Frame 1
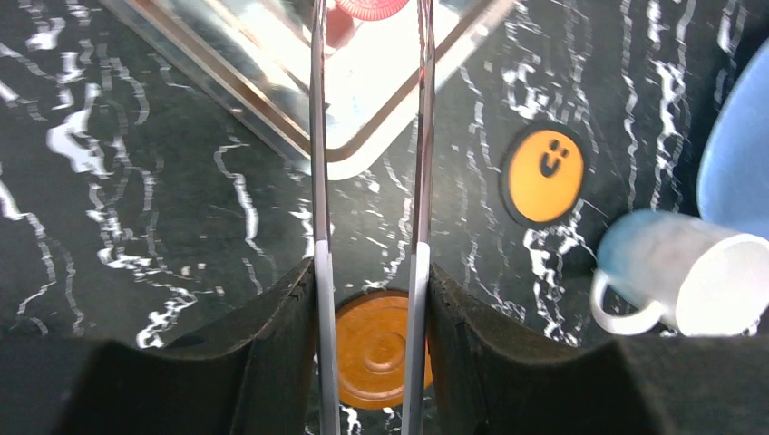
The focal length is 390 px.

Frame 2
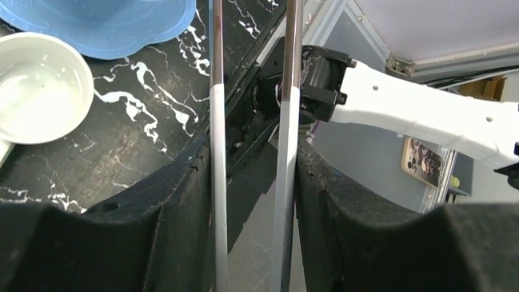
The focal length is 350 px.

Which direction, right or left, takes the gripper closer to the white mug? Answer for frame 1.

Right.

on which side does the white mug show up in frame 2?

Left.

